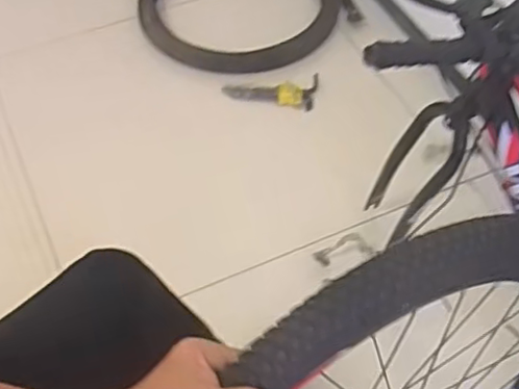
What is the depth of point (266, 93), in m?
1.461
